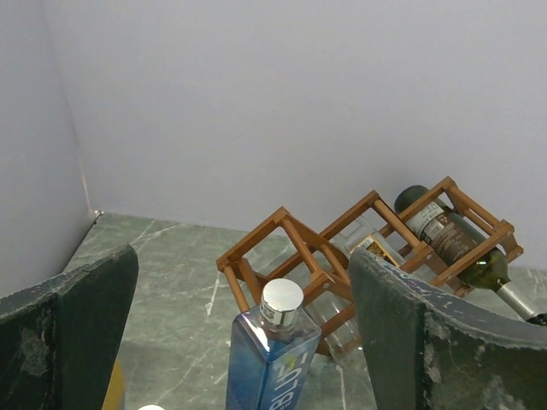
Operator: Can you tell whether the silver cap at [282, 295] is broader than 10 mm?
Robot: Yes
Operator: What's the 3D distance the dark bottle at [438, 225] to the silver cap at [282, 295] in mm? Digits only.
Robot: 421
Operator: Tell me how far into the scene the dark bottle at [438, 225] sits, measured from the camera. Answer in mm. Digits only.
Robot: 609
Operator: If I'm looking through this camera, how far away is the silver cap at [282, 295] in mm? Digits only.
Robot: 298
